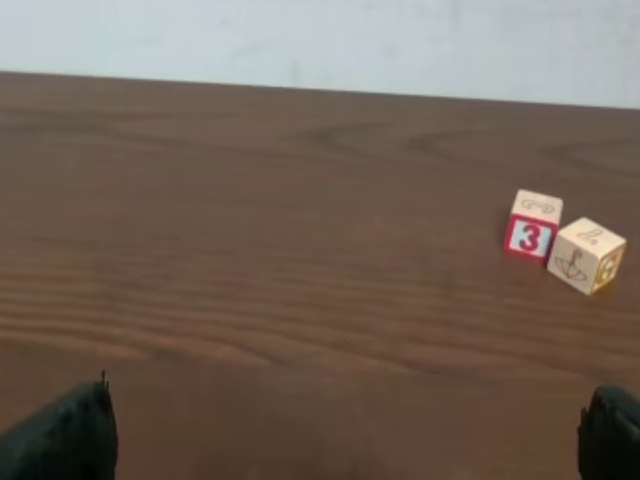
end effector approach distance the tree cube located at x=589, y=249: 9.7in.
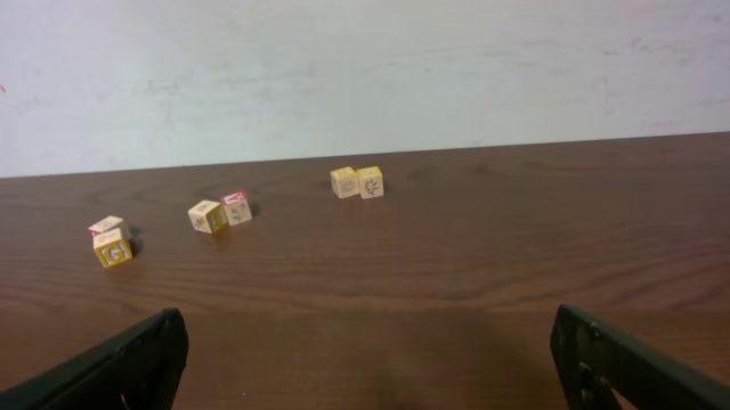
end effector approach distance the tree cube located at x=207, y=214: 12.7in.
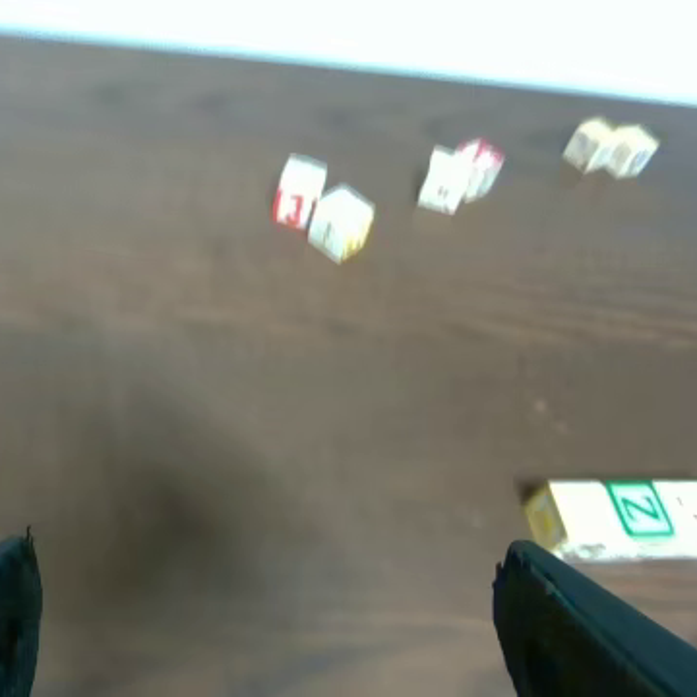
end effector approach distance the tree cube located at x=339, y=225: 13.5in.
